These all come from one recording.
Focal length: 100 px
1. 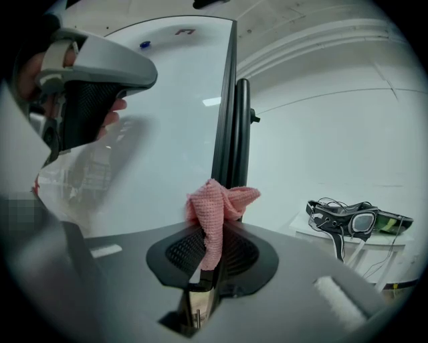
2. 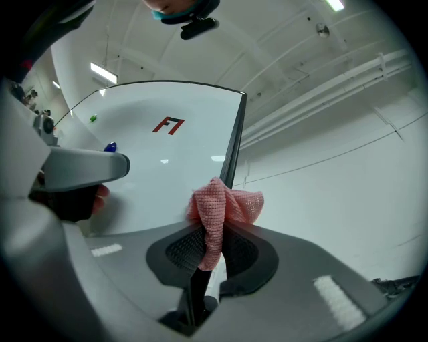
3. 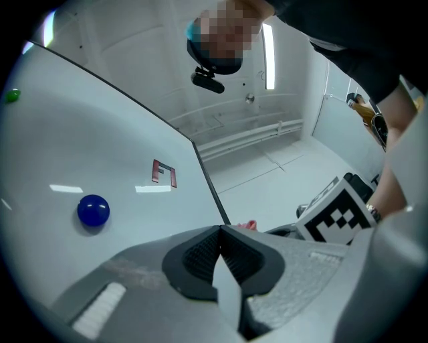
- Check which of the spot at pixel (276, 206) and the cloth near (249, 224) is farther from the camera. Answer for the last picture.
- the spot at pixel (276, 206)
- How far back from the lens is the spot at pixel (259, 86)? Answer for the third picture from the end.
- About 1526 mm from the camera.
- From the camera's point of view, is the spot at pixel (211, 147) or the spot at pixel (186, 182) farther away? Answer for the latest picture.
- The spot at pixel (211, 147).
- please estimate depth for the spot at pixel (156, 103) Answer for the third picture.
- About 1699 mm.
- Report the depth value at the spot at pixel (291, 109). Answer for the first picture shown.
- About 1060 mm from the camera.
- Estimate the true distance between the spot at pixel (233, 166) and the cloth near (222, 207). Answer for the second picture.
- Close to 87 mm.
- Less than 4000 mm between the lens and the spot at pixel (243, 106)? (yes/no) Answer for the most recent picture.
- yes
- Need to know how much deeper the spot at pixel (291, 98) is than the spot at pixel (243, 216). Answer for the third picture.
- Roughly 496 mm farther from the camera.
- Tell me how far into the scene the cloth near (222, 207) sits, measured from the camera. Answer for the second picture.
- Depth: 83 mm.
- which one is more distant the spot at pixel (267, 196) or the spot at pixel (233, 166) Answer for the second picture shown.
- That's the spot at pixel (267, 196).
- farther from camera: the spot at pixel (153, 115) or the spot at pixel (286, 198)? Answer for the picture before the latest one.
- The more distant is the spot at pixel (286, 198).
